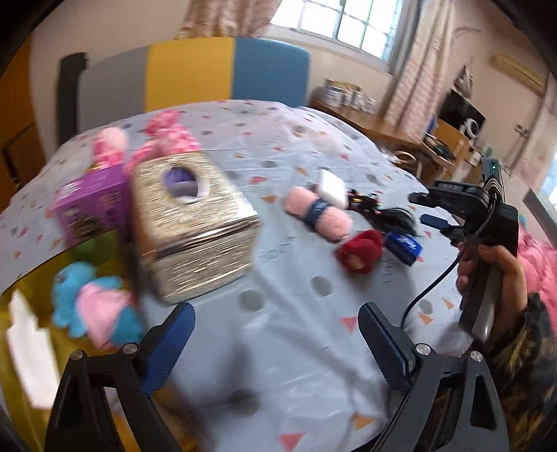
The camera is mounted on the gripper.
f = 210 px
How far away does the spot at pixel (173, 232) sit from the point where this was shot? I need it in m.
0.166 m

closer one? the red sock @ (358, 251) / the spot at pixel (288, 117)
the red sock @ (358, 251)

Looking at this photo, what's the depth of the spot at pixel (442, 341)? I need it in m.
0.232 m

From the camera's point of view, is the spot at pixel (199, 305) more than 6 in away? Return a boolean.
true

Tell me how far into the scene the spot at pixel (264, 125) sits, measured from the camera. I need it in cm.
56.4 cm

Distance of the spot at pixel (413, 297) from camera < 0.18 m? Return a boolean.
false

